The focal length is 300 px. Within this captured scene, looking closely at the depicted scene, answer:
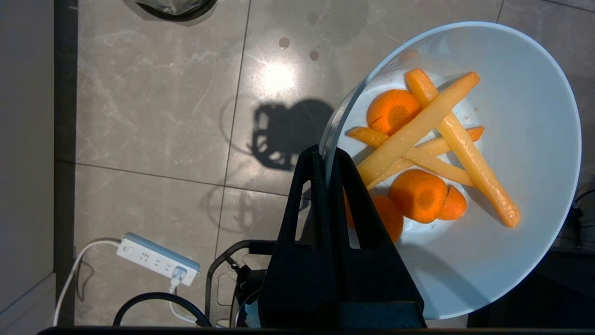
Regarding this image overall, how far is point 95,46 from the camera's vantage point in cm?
68.4

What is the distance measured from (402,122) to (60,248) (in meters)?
0.956

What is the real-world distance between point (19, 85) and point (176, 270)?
0.513 meters

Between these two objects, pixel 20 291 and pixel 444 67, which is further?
pixel 20 291

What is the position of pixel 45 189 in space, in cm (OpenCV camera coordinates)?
(-52.6, 3.7, 63.0)

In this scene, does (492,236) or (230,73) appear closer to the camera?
(492,236)

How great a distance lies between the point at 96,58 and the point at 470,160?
0.808 meters

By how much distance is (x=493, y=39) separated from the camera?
0.403 ft

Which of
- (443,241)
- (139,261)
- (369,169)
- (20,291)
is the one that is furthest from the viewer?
(139,261)

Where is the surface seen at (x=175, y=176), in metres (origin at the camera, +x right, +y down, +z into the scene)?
(-0.306, 0.012, 0.766)

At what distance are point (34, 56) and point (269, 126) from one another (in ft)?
1.534

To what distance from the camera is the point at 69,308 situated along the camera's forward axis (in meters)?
0.840

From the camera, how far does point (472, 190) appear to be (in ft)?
0.581

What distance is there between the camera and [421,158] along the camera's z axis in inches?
6.19

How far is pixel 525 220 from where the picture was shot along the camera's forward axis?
0.506 feet

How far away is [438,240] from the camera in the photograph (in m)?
0.182

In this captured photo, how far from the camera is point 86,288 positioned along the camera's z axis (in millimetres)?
828

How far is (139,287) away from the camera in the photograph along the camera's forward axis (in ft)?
2.698

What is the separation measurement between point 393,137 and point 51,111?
72.7 centimetres

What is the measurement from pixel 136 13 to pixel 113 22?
5.6 cm

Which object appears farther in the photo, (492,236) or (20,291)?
(20,291)

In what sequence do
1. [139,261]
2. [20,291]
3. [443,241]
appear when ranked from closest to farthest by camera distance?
[443,241] → [20,291] → [139,261]

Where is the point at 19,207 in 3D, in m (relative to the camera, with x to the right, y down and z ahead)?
(-0.524, 0.067, 0.570)
